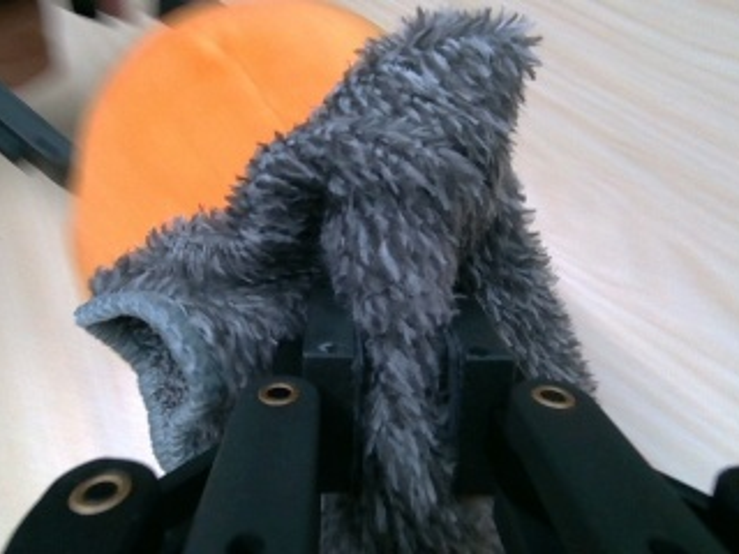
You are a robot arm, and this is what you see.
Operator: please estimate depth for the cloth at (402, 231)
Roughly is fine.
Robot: About 0.08m
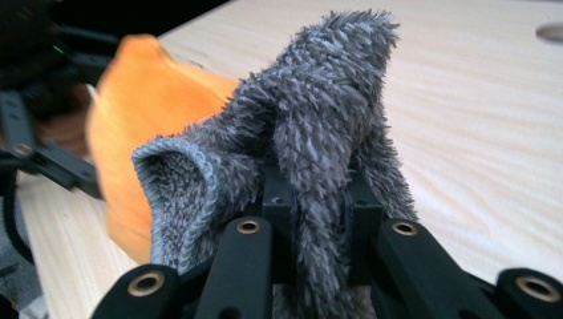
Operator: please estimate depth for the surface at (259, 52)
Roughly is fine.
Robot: About 0.42m
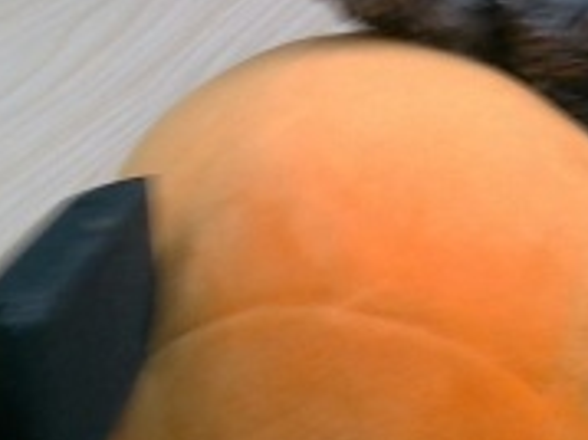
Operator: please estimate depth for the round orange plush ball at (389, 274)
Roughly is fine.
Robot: About 0.08m
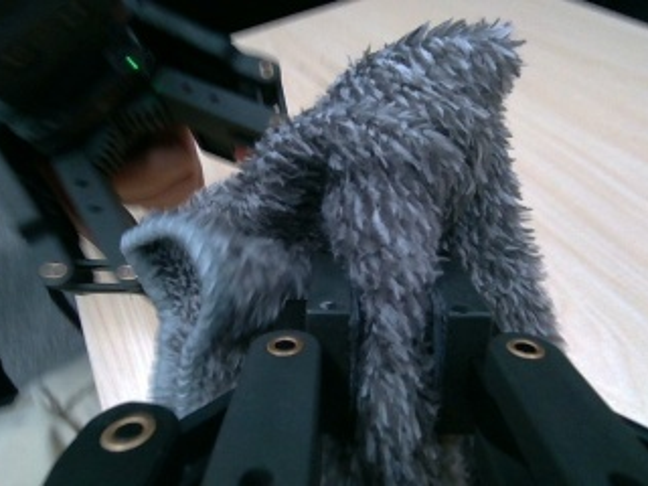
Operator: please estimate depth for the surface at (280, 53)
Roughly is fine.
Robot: About 0.49m
